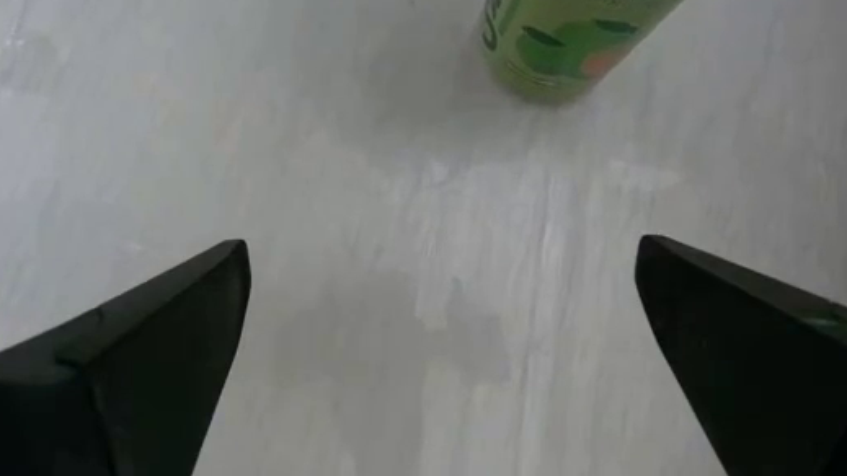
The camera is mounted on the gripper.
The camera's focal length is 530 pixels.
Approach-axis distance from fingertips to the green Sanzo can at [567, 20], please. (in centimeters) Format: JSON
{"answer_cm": 9.7}
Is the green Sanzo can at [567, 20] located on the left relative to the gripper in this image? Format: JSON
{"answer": false}
